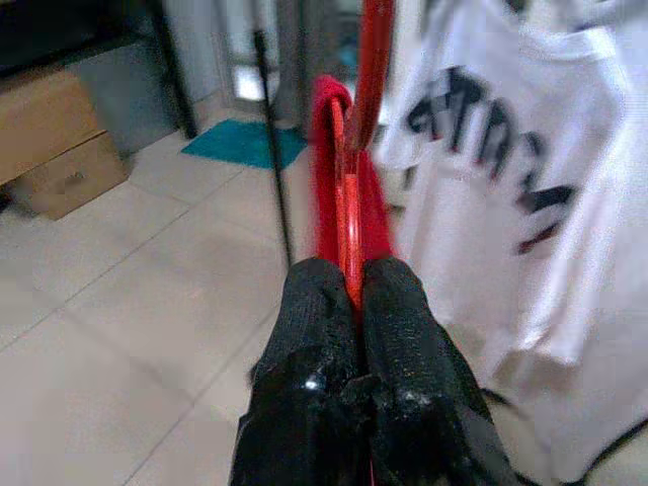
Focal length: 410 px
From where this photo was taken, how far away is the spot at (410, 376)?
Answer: around 6.0 centimeters
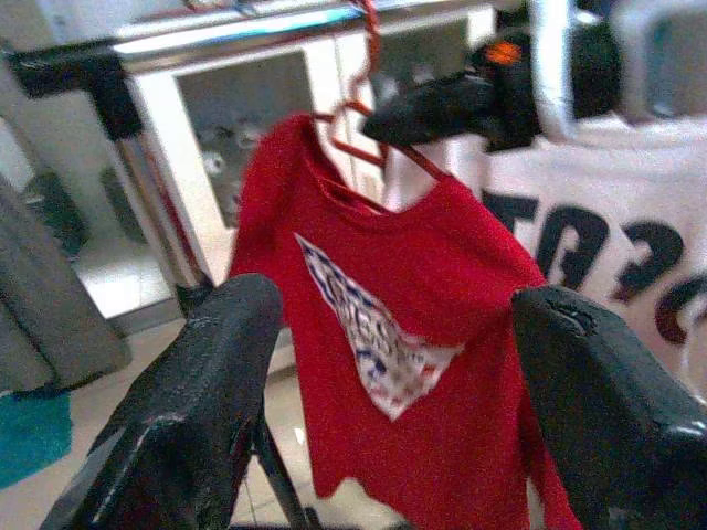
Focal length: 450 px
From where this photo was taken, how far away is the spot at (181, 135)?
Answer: around 78.1 centimeters
